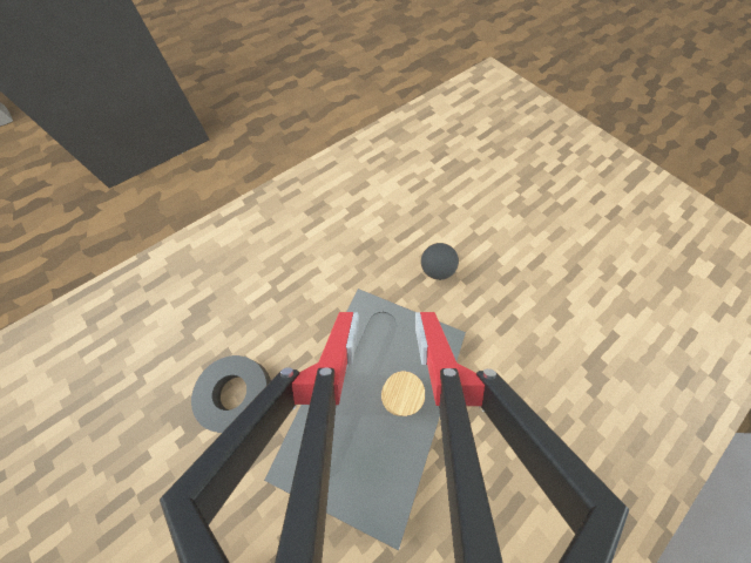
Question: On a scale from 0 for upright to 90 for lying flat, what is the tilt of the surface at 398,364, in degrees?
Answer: 90 degrees

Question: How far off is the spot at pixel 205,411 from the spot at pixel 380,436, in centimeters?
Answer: 16.3 cm

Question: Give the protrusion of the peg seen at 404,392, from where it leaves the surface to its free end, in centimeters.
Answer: 3.5 cm

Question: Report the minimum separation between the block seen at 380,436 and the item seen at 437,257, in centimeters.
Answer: 4.8 cm

